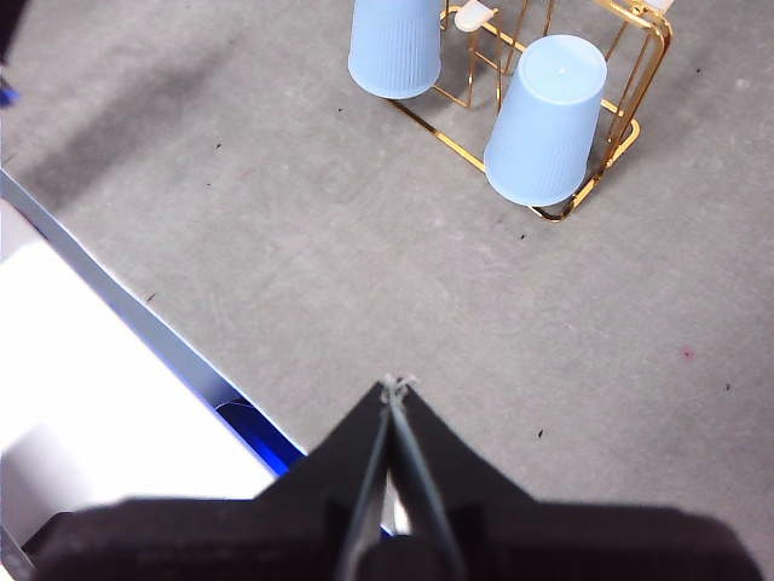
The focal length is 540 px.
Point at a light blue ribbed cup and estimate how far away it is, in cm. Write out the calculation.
Pixel: (536, 154)
Edges: (525, 205), (564, 35)
Size in the image = sqrt((564 - 525)**2 + (205 - 35)**2) = 174 px
Real size ~ 12.4 cm
Depth = focal length * real size / size in the image = 540 * 12.4 / 174 = 38.5 cm
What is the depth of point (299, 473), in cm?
8.6
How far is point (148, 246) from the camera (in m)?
0.491
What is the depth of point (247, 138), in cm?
52.3
